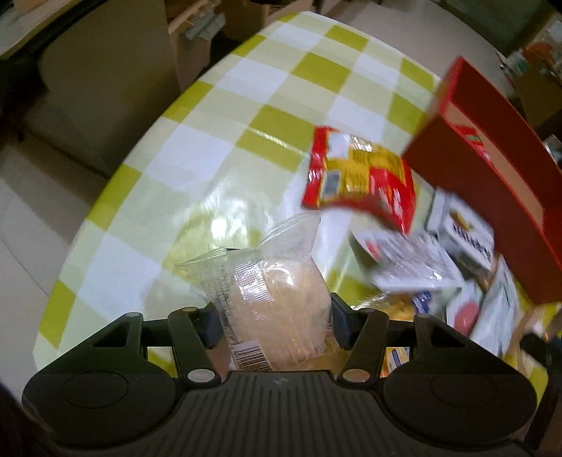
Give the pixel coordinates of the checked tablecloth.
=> (211,141)
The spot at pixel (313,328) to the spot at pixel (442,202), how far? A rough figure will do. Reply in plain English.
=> Roughly 17 centimeters in a straight line.
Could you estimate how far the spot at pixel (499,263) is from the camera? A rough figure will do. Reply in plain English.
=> 20 centimeters from the camera.
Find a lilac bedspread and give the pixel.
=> I don't see a lilac bedspread.
